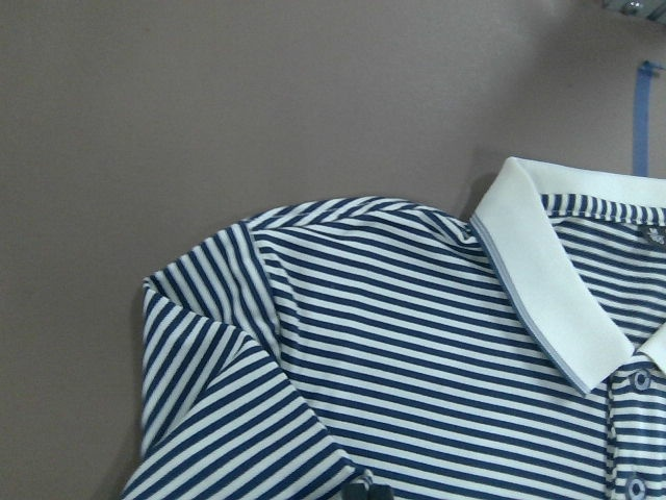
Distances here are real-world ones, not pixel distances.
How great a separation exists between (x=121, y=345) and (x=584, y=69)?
0.283 meters

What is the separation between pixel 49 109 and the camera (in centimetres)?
21.7

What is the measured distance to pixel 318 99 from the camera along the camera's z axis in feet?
0.796

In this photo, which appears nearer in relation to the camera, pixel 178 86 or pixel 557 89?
pixel 178 86

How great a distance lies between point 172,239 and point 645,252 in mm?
239

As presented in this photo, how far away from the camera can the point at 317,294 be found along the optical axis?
21.8cm

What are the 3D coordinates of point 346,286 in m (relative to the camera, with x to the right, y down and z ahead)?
(0.006, 0.016, 0.221)

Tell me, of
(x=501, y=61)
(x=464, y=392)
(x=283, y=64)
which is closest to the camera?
(x=464, y=392)

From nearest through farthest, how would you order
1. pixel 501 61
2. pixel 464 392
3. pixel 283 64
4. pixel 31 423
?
pixel 31 423 < pixel 464 392 < pixel 283 64 < pixel 501 61

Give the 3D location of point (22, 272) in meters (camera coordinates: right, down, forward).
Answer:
(-0.129, 0.008, 0.200)

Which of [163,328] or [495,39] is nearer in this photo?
[163,328]

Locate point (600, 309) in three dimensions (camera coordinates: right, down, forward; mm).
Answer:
(132, 28, 238)

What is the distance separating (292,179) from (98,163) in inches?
3.43

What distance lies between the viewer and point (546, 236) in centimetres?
23.4

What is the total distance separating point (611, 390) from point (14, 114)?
305 millimetres

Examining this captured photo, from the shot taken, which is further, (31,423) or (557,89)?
(557,89)

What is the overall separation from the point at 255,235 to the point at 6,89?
0.131 metres

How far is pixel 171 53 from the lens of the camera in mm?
234

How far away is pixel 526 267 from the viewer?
0.232 meters

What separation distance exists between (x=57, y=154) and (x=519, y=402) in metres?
0.236

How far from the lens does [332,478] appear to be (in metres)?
0.178

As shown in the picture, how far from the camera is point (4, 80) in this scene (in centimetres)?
21.6

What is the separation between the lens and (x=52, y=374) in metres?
0.194
